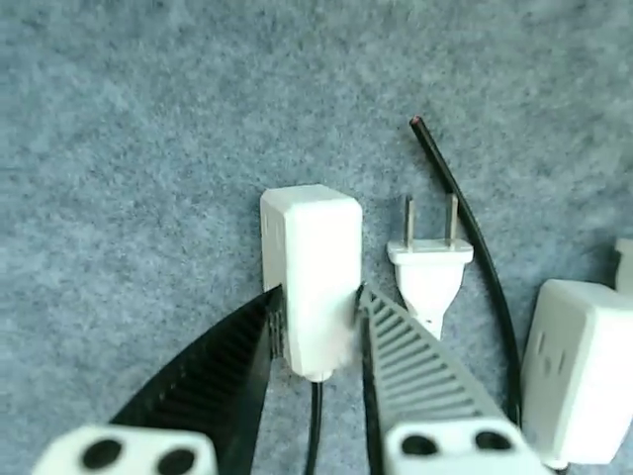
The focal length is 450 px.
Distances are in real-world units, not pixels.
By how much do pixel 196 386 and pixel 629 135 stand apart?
0.575ft

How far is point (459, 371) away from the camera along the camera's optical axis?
3.79 inches

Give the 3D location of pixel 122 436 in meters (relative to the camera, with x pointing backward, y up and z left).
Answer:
(-0.074, -0.033, 0.032)

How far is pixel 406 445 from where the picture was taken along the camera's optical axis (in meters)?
0.077

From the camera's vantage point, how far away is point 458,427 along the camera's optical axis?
7.8 cm

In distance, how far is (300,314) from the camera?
0.468 ft

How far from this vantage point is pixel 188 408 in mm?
90

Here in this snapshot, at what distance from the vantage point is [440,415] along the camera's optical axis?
85mm

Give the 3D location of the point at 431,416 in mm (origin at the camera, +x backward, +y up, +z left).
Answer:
(-85, -33, -22)

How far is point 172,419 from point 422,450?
0.154 feet

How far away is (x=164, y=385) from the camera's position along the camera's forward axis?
0.094 metres

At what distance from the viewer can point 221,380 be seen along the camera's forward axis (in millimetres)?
98

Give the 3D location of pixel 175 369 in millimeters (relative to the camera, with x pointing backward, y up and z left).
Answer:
(-99, -29, 31)

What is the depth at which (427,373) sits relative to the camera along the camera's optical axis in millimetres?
95
